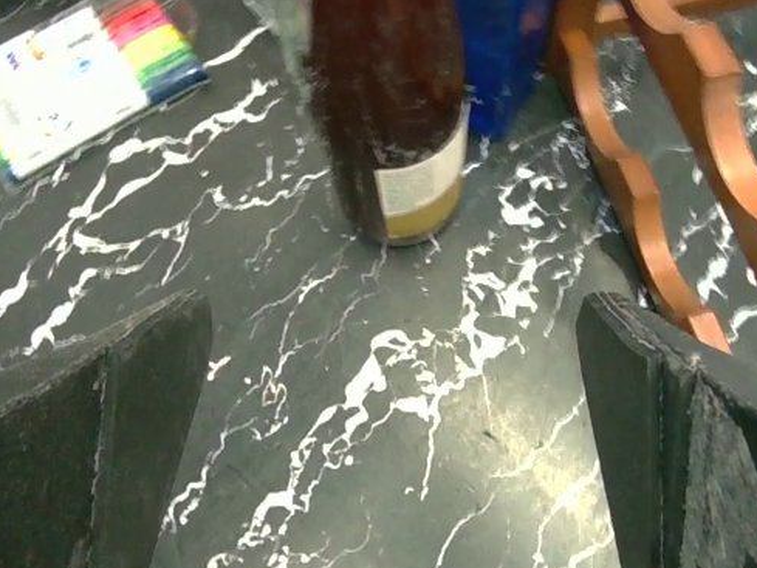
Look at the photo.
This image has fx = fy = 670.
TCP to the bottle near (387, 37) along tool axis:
5.0 inches
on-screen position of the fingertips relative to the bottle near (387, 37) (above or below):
below
